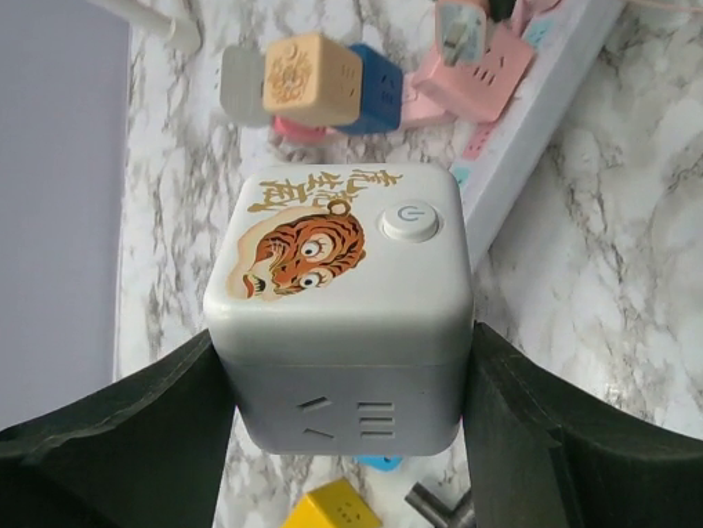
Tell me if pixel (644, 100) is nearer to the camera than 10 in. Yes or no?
No
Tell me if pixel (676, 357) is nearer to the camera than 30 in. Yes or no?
Yes
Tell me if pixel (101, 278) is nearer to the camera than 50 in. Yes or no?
Yes
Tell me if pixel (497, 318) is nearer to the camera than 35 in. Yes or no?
Yes
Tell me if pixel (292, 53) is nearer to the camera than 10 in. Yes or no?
No
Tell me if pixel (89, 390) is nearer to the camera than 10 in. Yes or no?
No
